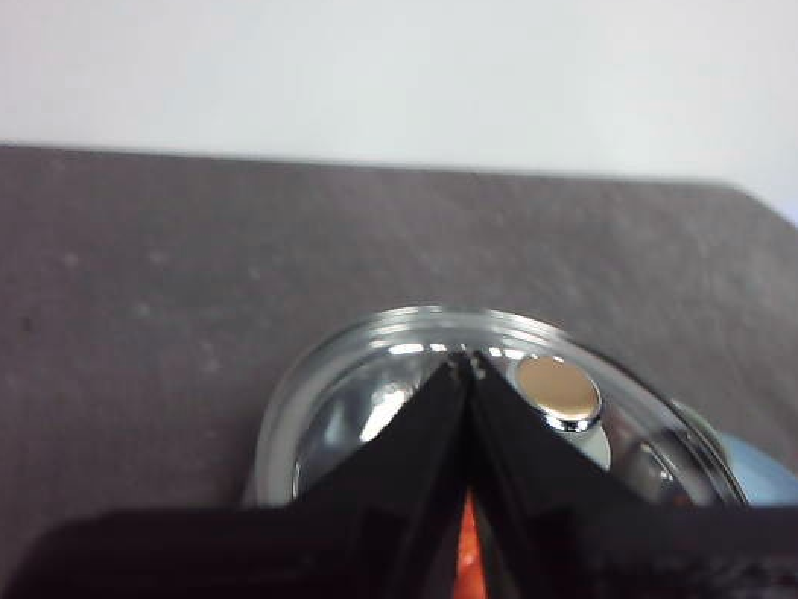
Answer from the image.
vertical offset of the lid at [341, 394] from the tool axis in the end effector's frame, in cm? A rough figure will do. Down: 13 centimeters.
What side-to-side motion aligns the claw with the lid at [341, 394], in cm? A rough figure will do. Left: 6 centimeters.
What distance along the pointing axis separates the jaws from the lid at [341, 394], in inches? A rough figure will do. 8 inches.
